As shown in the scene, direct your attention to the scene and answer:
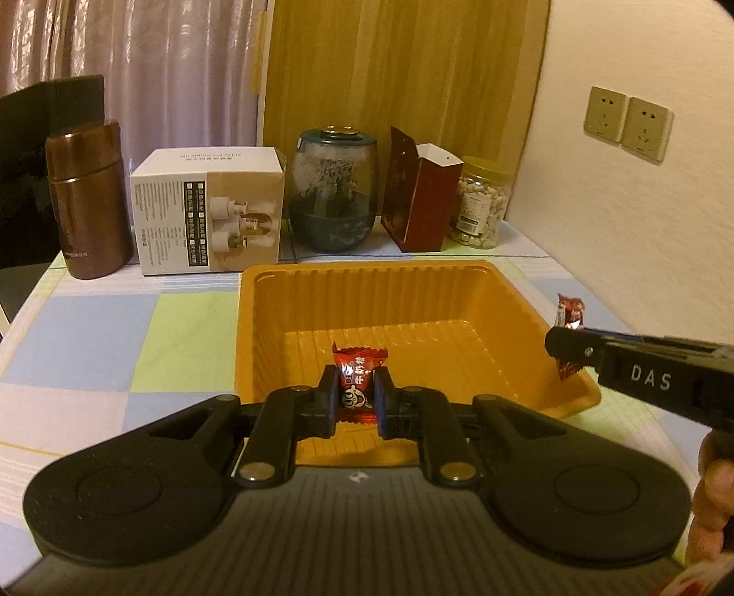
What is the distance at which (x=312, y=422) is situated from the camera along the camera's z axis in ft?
0.310

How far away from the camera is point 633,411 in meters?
0.279

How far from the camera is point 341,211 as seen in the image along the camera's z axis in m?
0.435

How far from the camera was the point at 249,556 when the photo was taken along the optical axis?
38 millimetres

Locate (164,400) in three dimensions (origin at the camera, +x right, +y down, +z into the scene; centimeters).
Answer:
(-16.4, 9.4, 24.8)

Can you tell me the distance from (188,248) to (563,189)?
0.621 m

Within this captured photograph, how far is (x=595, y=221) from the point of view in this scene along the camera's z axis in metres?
0.474

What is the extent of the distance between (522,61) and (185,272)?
2.243ft

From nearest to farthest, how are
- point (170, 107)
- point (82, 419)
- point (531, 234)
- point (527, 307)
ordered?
point (82, 419) → point (527, 307) → point (531, 234) → point (170, 107)

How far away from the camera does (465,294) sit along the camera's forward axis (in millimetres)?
376

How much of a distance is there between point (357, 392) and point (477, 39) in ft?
2.012

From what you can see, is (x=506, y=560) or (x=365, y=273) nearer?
(x=506, y=560)

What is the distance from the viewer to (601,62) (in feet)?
1.230

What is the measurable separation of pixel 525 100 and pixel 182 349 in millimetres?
707

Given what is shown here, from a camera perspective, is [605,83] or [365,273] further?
[605,83]

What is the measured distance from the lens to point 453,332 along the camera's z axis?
1.216 ft

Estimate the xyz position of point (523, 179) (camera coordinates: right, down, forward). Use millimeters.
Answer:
(345, -233, 635)

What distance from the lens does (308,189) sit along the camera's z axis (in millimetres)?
423

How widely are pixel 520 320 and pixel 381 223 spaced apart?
332mm

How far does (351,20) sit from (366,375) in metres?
0.511

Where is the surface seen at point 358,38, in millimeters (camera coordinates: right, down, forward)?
(0, -384, 421)

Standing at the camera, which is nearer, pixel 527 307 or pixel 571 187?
pixel 527 307

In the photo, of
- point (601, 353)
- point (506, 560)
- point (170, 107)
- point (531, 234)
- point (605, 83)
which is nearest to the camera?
point (506, 560)
